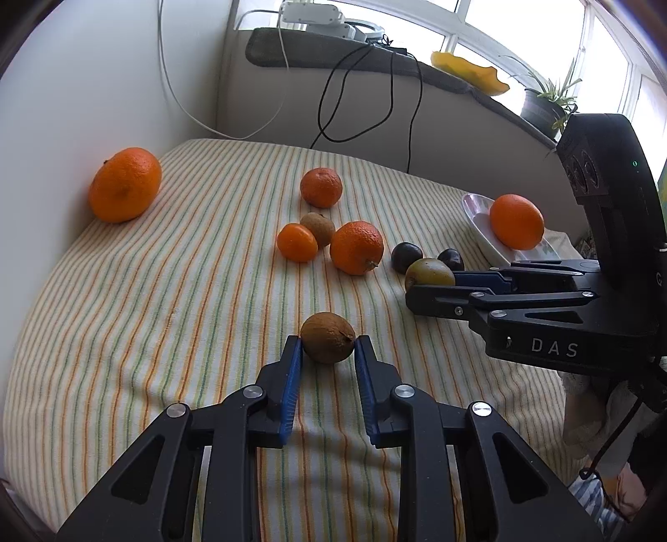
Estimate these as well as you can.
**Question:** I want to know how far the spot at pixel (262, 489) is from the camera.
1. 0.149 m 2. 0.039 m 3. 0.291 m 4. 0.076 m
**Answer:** 4.

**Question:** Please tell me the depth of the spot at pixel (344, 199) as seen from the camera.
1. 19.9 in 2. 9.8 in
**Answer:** 2.

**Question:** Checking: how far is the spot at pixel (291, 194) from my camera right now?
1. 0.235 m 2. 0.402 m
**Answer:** 1.

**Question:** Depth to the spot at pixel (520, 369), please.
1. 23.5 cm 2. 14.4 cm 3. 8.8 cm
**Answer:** 2.

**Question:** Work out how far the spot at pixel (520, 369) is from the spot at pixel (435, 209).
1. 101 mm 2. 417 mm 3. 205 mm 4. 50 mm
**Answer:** 3.

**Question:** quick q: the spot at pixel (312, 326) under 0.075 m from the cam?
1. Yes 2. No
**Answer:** 2.

